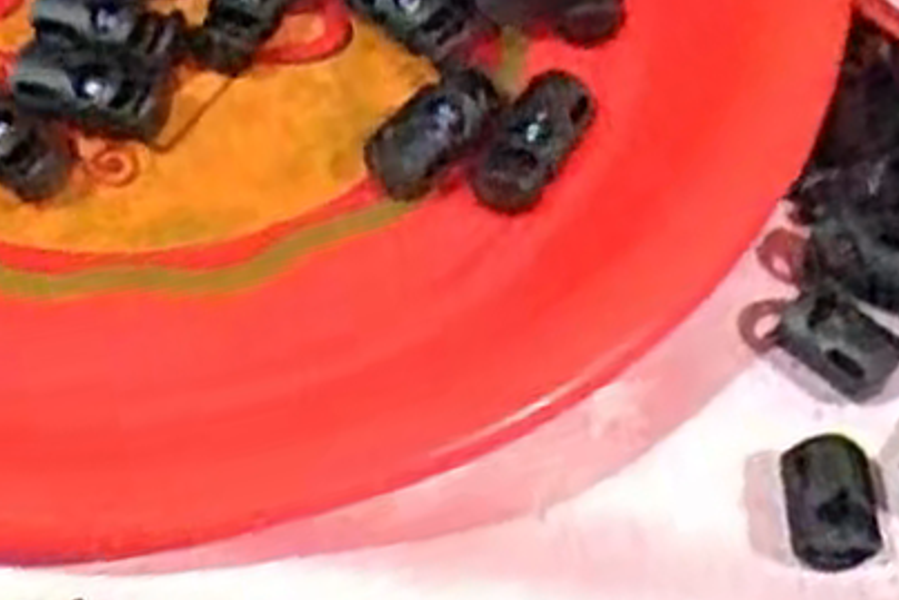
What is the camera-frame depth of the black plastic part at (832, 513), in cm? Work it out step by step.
Edge pixels: (832, 434), (832, 574)
Real size across the line of sight ≈ 2.2 cm
Size in the image = 574 − 434 = 140 px
Focal length ≈ 1700 px
Distance from the camera = focal length × real size / size in the image = 1700 × 2.2 / 140 = 26.7 cm
